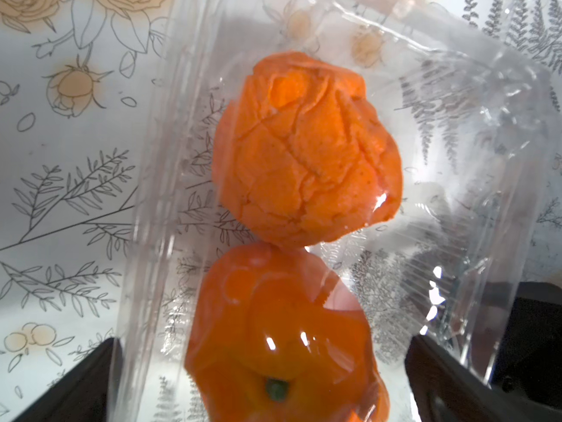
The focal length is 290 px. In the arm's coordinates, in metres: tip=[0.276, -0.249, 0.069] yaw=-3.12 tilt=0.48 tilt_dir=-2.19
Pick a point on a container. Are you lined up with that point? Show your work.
Container: pixel (429, 269)
Where the gripper would land: (263, 348)
Offset right in the picture ≈ 0.121 m
Offset up in the picture ≈ -0.007 m, ignoring height (the point only appears above the landing spot because of the viewpoint)
Picture right, in the arm's axes = (cos(yaw), sin(yaw)) = (cos(-3.12), sin(-3.12)) = (-1.000, -0.022)
Picture up, in the arm's axes = (-sin(yaw), cos(yaw)) = (0.022, -1.000)
Move = offset right * picture right + offset up * picture up = 0.121 * (-1.000, -0.022) + (-0.007) * (0.022, -1.000) = (-0.121, 0.004) m
Goal = tip + move = (0.276, -0.249) + (-0.121, 0.004) = (0.155, -0.245) m
Length of the move = sqrt((-0.121)^2 + 0.004^2) = 0.121 m
Lined up (within 0.02 m)? 0.121 >= 0.02, so no
